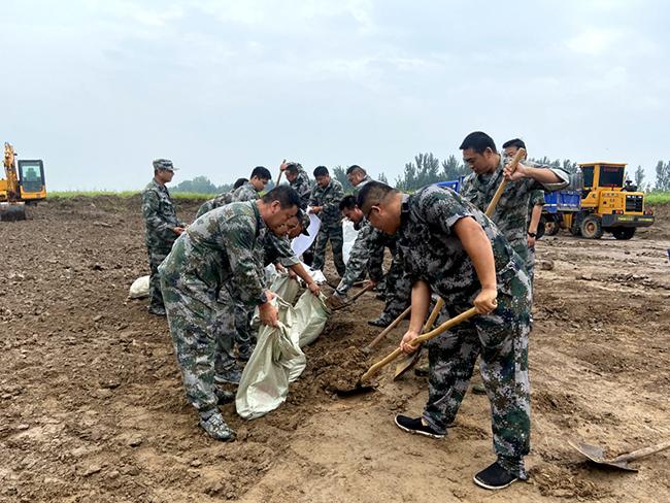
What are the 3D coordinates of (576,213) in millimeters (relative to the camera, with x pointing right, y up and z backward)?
(7632, 1188, -15930)

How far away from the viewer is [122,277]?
26.0ft

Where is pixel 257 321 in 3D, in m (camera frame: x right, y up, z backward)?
(-0.72, -0.64, -4.66)

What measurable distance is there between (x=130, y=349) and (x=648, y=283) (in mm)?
7423

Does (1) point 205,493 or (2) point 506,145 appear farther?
(2) point 506,145

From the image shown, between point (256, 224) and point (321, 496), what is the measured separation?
1522 mm

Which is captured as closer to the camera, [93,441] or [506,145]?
[93,441]

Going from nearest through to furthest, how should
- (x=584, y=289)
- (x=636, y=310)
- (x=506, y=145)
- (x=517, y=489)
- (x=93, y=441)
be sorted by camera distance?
(x=517, y=489)
(x=93, y=441)
(x=506, y=145)
(x=636, y=310)
(x=584, y=289)

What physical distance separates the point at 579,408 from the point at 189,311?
265cm

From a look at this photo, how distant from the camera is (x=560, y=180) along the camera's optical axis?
11.0 feet

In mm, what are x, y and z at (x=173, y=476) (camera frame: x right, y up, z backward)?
(-846, -1181, -2645)

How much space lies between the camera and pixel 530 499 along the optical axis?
241 cm

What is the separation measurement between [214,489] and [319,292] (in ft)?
7.14

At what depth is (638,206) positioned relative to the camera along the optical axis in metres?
14.9

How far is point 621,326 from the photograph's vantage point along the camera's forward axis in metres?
5.42

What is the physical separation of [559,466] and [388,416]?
3.35 ft

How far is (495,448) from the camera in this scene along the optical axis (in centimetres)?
253

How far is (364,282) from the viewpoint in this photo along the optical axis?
6406mm

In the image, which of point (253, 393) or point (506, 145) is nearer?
point (253, 393)

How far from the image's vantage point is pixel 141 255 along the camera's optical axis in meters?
10.7

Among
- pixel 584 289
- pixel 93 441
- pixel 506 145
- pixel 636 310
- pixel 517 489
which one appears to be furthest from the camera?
pixel 584 289

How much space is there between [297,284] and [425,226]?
2.64 m

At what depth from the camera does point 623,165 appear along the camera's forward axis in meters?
15.3
